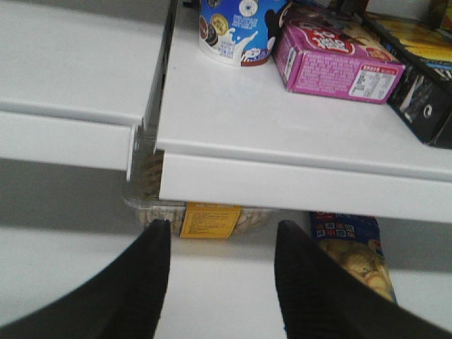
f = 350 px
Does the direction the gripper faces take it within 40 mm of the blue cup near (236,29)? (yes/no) no
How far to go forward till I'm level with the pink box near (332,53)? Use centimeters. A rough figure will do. 17 cm
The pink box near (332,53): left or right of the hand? right
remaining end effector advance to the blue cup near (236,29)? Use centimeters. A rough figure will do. 20 cm
